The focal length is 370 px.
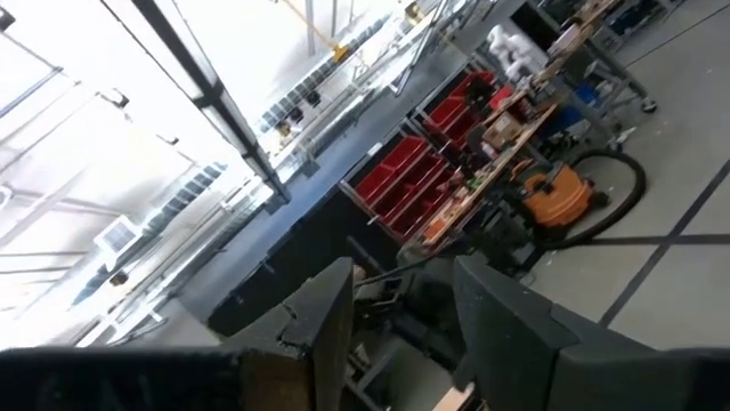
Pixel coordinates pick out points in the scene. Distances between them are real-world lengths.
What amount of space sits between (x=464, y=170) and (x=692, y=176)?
69.59 inches

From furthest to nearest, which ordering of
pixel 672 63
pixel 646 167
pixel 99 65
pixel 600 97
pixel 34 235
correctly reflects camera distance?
pixel 672 63 → pixel 600 97 → pixel 34 235 → pixel 646 167 → pixel 99 65

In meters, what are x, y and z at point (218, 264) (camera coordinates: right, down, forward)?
(-1.856, 0.706, 4.624)

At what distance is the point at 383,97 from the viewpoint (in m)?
4.928

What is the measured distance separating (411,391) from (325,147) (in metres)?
3.093

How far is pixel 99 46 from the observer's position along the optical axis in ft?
7.494

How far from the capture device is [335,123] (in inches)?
181.19

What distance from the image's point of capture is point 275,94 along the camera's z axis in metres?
4.026

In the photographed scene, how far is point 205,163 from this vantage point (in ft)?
13.088

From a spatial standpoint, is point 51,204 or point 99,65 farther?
point 51,204

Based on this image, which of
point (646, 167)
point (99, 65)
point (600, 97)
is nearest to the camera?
point (99, 65)

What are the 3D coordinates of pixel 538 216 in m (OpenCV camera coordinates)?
(1.375, 0.066, 2.935)

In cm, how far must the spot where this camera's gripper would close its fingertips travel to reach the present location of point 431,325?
44.3

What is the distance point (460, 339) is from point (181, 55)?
172.5cm

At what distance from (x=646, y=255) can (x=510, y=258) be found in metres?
1.101

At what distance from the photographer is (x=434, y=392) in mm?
2550

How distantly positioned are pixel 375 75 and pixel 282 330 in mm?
4914

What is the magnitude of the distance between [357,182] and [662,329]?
11.616 ft

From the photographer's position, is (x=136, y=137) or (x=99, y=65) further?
(x=136, y=137)

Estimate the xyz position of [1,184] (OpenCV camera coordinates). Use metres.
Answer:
(-2.415, -0.157, 2.427)

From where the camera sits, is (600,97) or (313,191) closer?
(600,97)

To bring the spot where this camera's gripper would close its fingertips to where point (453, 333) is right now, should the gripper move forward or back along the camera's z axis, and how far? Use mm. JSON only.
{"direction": "forward", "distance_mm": 398}

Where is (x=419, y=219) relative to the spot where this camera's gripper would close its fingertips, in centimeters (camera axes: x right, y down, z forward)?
(64.1, 12.7, 446.7)

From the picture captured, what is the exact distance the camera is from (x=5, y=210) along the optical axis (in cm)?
262.7

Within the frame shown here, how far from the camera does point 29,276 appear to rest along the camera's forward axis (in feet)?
10.750

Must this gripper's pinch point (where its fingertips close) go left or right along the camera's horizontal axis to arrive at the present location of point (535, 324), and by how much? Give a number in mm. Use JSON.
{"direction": "right", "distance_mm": 19}

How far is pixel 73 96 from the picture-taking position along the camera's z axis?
2.454 m
